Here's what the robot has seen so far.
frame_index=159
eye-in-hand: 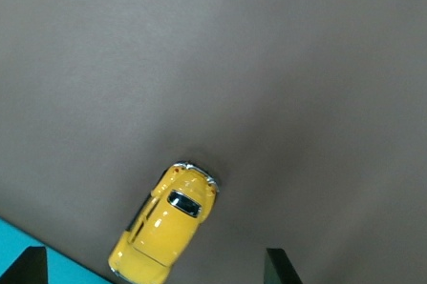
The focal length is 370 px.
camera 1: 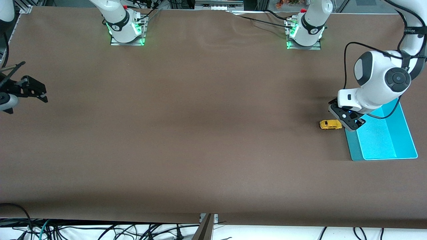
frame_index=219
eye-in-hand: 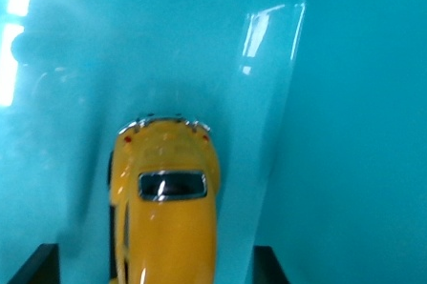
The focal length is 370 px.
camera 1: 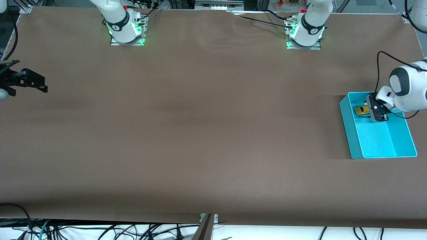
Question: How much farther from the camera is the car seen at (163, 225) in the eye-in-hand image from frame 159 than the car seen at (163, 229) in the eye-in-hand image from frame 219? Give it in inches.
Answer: 5.6 inches

